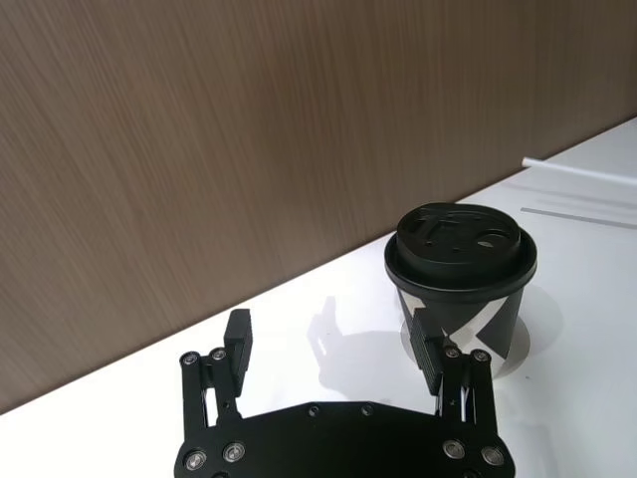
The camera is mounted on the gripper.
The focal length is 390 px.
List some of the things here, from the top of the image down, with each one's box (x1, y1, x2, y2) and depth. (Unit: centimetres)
1. white stick: [522, 157, 637, 187]; 51.4 cm
2. black paper coffee cup: [385, 203, 536, 375]; 20.4 cm

